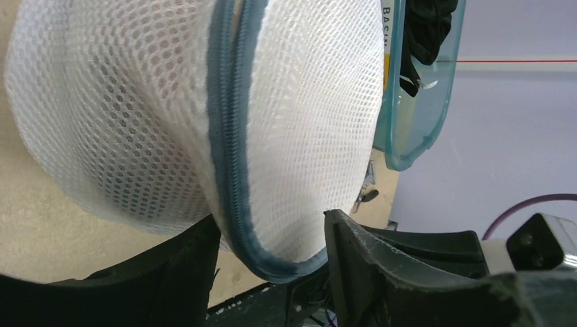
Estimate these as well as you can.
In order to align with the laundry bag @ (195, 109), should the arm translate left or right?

left

